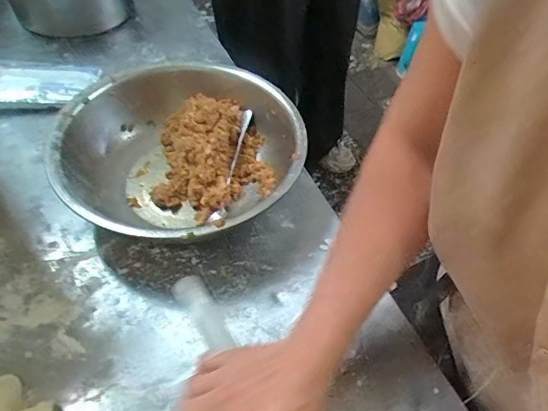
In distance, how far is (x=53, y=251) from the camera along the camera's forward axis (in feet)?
1.676

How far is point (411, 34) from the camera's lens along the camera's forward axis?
6.730 ft

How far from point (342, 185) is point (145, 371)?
1.345 meters

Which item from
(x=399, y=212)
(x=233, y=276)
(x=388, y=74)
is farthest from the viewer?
(x=388, y=74)

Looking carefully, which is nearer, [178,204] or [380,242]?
[380,242]

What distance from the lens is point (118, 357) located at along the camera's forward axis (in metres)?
0.443

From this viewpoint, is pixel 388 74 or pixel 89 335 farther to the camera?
pixel 388 74

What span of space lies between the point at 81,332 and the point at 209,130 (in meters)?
0.266

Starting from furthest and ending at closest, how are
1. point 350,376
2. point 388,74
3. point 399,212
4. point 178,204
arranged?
1. point 388,74
2. point 178,204
3. point 350,376
4. point 399,212

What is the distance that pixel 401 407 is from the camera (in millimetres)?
411

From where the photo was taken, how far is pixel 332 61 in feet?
4.131

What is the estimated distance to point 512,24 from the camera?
18.9 cm

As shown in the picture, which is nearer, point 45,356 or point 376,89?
point 45,356

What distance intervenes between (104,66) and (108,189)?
268 mm

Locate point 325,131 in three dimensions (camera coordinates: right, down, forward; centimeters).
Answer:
(17.4, -24.8, 149.2)

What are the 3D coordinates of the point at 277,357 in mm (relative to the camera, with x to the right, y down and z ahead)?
(3, 128, 378)

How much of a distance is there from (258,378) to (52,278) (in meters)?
0.256

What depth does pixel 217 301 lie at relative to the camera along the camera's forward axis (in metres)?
0.475

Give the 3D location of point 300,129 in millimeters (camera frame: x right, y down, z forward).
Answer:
(32, -89, 528)

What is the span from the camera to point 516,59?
190 mm

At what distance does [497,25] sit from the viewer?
19.5 cm

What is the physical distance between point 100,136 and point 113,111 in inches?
1.44
